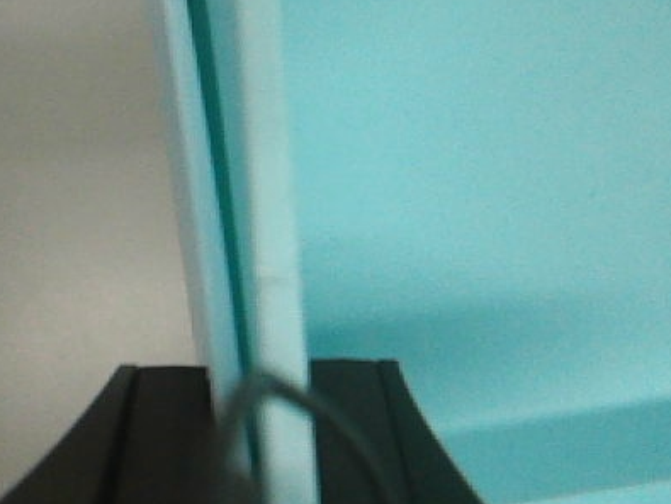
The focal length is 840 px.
Of the two, the spot at (308, 481) and the spot at (369, 331), the farther is the spot at (369, 331).
The camera sees the spot at (561, 73) at a depth of seven inches.
The distance of the spot at (522, 216) from the spot at (308, 481) is about five inches.
Of the spot at (503, 26) and the spot at (197, 177), the one farther from the camera is the spot at (503, 26).
From where the picture was taken, the spot at (522, 216) is about eight inches away.
In this image, the depth of the spot at (515, 428) is roughly nine inches.
